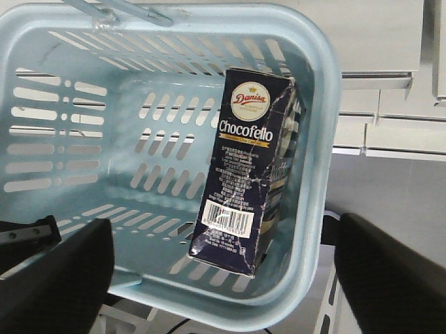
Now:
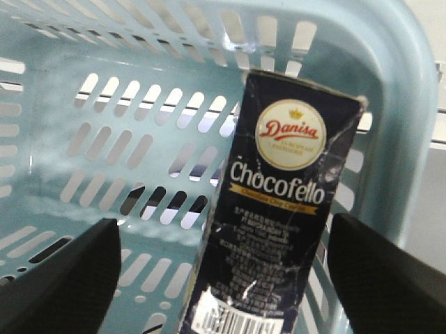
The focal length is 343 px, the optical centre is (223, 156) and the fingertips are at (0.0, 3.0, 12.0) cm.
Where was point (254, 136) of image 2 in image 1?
[230, 103]
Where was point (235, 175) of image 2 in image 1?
[221, 128]
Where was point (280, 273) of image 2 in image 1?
[248, 182]
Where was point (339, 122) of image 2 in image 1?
[277, 92]
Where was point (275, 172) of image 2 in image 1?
[242, 123]
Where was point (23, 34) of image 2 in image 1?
[106, 69]
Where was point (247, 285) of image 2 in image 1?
[230, 191]
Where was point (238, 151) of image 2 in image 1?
[223, 114]
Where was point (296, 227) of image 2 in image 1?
[256, 154]
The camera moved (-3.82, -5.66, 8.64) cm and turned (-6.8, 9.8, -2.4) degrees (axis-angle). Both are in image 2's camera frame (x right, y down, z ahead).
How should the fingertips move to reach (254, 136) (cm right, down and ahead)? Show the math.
In image 1: (230, 103)
Lens distortion: small
With the camera's turn undone = (230, 103) rotated by (6.8, -9.8, 2.4) degrees = (173, 59)
Parallax in x = 173 - 254 = -81 px
Pixels from centre = 173 - 223 = -50 px
Depth = (focal length · move right - pixels from centre · move ahead) / parallax = (343 · (-3.82) - (-50) · 8.64) / (-81) = (-1310.26 - (-432)) / (-81) = -878.26 / (-81) = 10.8 cm
Right of the camera = (x - centre x) · depth / focal length = (254 - 223) · 10.8 / 343 = 1.0 cm
Down from the camera = (y - centre y) · depth / focal length = (136 - 156) · 10.8 / 343 = -0.6 cm
Offset = (right, down, depth) - fingertips = (1.0, -0.6, 10.8) - (0.0, 3.0, 12.0) = (1.0, -3.6, -1.2) cm
Would closing now pinch that exact spot? no
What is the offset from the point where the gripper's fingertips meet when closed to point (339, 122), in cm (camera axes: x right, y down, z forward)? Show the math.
In image 1: (277, 92)
Lens distortion: small
With the camera's turn undone = (277, 92) rotated by (6.8, -9.8, 2.4) degrees = (222, 51)
Parallax in x = 222 - 339 = -117 px
Pixels from centre = 222 - 223 = -1 px
Depth = (focal length · move right - pixels from centre · move ahead) / parallax = (343 · (-3.82) - (-1) · 8.64) / (-117) = (-1310.26 - (-8.64)) / (-117) = -1301.62 / (-117) = 11.1 cm
Right of the camera = (x - centre x) · depth / focal length = (339 - 223) · 11.1 / 343 = 3.8 cm
Down from the camera = (y - centre y) · depth / focal length = (122 - 156) · 11.1 / 343 = -1.1 cm
Offset = (right, down, depth) - fingertips = (3.8, -1.1, 11.1) - (0.0, 3.0, 12.0) = (3.8, -4.1, -0.9) cm
Would closing now pinch that exact spot? no
